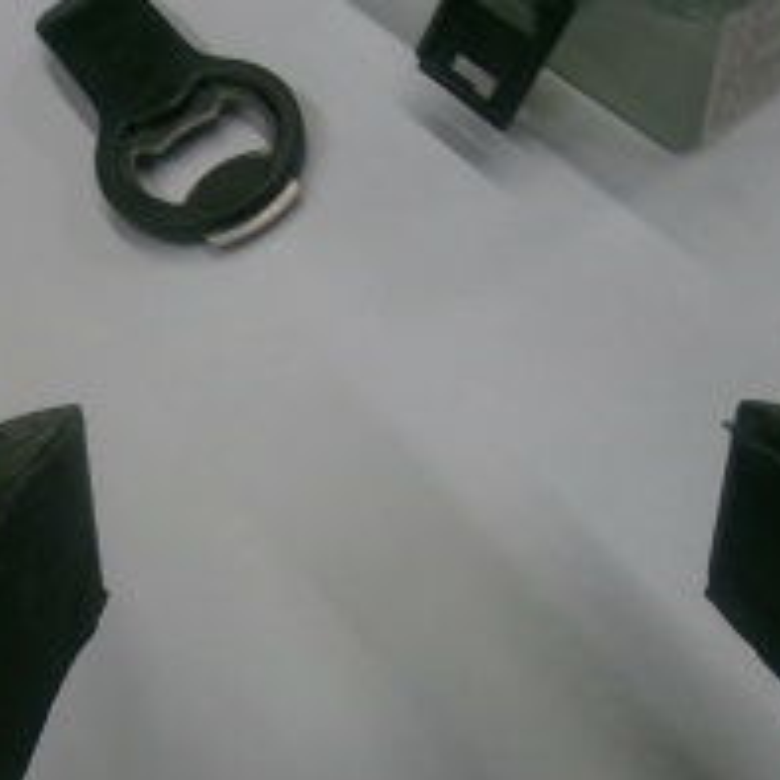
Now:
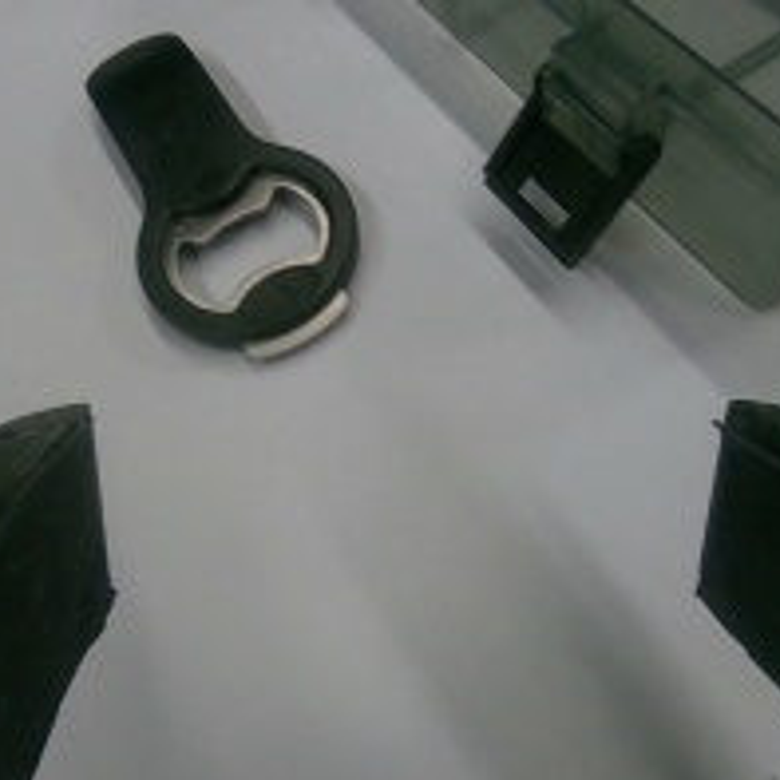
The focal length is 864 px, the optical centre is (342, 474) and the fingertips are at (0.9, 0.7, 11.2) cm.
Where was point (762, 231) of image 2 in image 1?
[669, 73]
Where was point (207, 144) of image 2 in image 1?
[155, 63]
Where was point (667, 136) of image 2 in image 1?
out of view
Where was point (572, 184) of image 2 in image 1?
[496, 50]
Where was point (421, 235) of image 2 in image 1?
[362, 123]
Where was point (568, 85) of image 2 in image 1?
out of view
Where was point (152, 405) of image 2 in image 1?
[119, 309]
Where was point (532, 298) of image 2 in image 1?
[470, 168]
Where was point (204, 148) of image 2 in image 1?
[153, 67]
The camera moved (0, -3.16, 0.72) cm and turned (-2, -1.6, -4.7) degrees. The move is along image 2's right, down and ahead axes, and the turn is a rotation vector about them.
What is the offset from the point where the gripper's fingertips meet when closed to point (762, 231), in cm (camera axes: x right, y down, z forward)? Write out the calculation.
Same point in image 1: (669, 73)
Lens distortion: small
Without the rotation = (669, 73) rotated by (2, 1.6, 4.7) degrees = (737, 61)
Shift in y = 61 − 231 = -170 px
Pixels from centre = 61 − 474 = -413 px
Depth = (focal length × move down − pixels from centre × move ahead) ÷ shift = (864 × (-3.16) − (-413) × 0.72) ÷ (-170) = (-2730.24 − (-297.36)) ÷ (-170) = -2432.88 ÷ (-170) = 14.3 cm
Right of the camera = (x − centre x) × depth ÷ focal length = (762 − 342) × 14.3 ÷ 864 = 7.0 cm
Down from the camera = (y − centre y) × depth ÷ focal length = (231 − 474) × 14.3 ÷ 864 = -4.0 cm
Offset = (right, down, depth) − fingertips = (7.0, -4.0, 14.3) − (0.9, 0.7, 11.2) = (6.1, -4.7, 3.1) cm
Between the fingers? no
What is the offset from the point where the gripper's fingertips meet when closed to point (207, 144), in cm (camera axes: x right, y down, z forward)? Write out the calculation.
Same point in image 1: (155, 63)
Lens distortion: small
Without the rotation = (155, 63) rotated by (2, 1.6, 4.7) degrees = (213, 14)
Shift in y = 14 − 144 = -130 px
Pixels from centre = 14 − 474 = -460 px
Depth = (focal length × move down − pixels from centre × move ahead) ÷ shift = (864 × (-3.16) − (-460) × 0.72) ÷ (-130) = (-2730.24 − (-331.2)) ÷ (-130) = -2399.04 ÷ (-130) = 18.5 cm
Right of the camera = (x − centre x) × depth ÷ focal length = (207 − 342) × 18.5 ÷ 864 = -2.9 cm
Down from the camera = (y − centre y) × depth ÷ focal length = (144 − 474) × 18.5 ÷ 864 = -7.1 cm
Offset = (right, down, depth) − fingertips = (-2.9, -7.1, 18.5) − (0.9, 0.7, 11.2) = (-3.8, -7.8, 7.3) cm
Between the fingers? no
